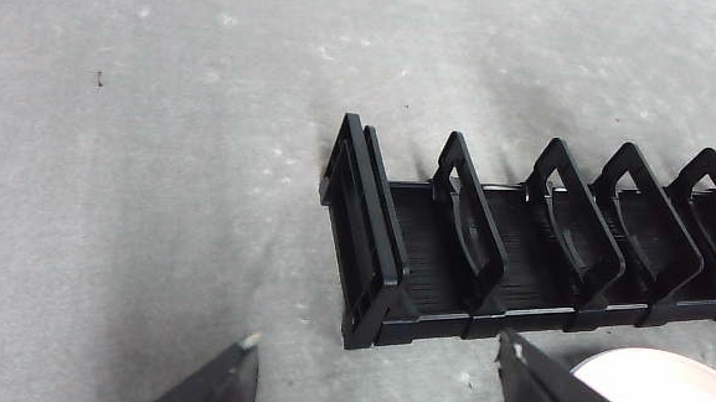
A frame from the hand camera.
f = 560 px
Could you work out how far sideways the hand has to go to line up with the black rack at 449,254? 4.7 centimetres right.
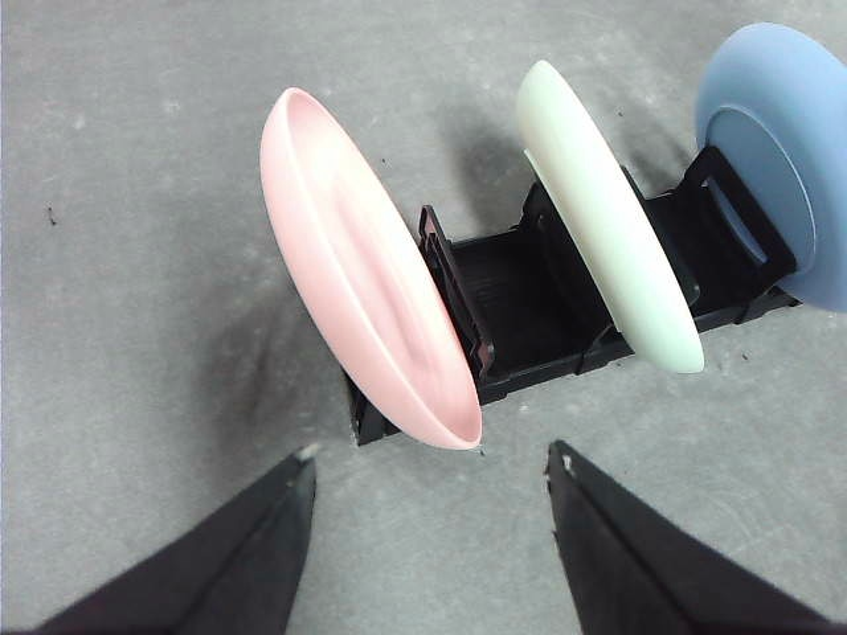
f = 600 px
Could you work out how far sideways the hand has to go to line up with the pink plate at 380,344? 2.1 centimetres left.
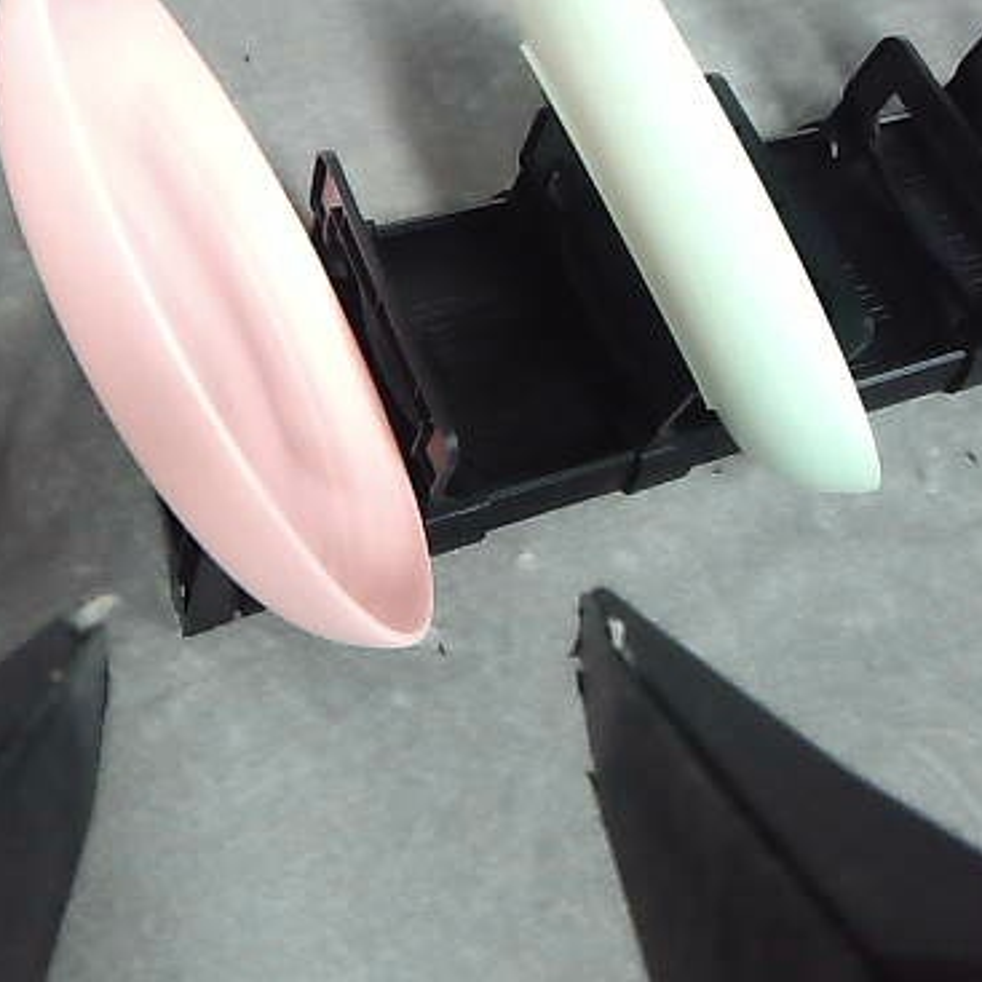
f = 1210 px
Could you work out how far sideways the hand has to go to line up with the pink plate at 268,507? 1.6 centimetres left.
